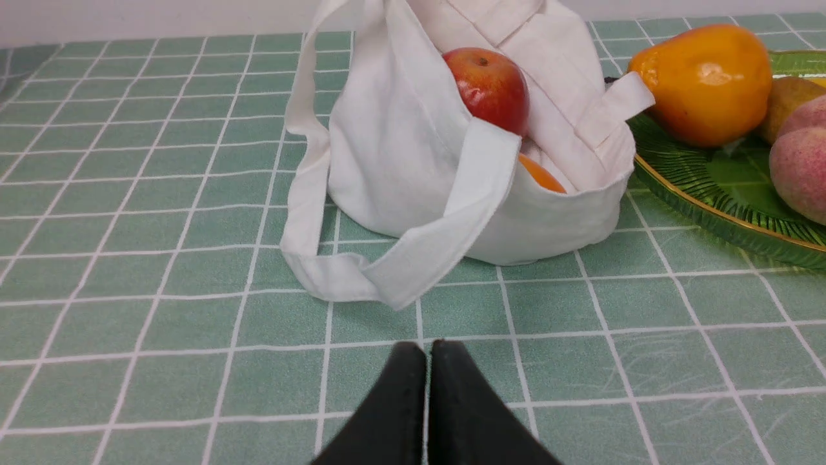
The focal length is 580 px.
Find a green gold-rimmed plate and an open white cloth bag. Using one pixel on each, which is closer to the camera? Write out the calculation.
Green gold-rimmed plate: at (723, 194), depth ≈ 37.5 cm
Open white cloth bag: at (400, 154), depth ≈ 29.7 cm
Comparison: 29.7 < 37.5
Closer to the camera: open white cloth bag
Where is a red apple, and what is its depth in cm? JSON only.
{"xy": [489, 88], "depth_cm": 34.3}
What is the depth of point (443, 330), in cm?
29.7
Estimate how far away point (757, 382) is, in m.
0.273
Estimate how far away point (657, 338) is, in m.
0.293
